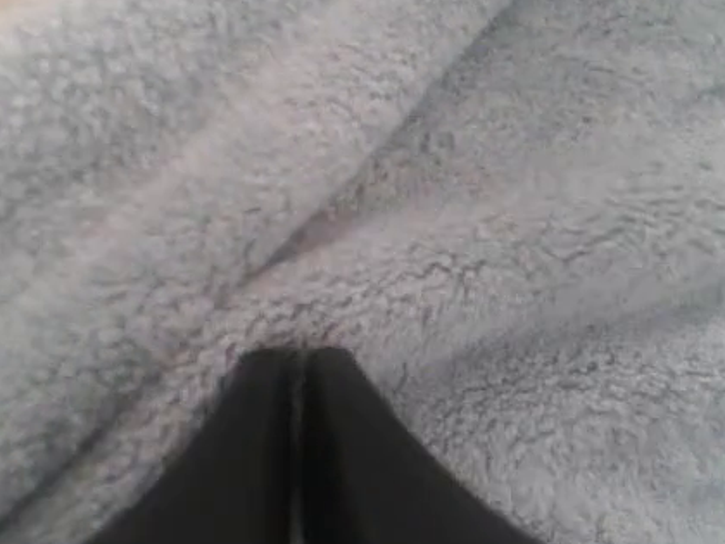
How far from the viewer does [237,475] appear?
8.2 cm

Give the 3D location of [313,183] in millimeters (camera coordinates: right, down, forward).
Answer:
(-7, -13, 127)

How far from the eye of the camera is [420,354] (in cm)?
12.6

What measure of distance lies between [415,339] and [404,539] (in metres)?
0.055

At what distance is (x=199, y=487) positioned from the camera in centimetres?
8.0

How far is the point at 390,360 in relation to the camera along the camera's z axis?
124 millimetres

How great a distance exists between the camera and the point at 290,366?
0.112 metres

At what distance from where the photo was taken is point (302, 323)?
0.122m

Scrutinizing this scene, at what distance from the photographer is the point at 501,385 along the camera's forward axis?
0.427ft

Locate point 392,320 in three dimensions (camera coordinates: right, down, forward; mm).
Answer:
(4, 7, 124)

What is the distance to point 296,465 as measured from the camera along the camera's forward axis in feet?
0.374

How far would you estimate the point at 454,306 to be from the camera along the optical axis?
0.417 ft

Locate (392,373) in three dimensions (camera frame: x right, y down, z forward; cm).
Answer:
(0.4, 1.5, 12.5)
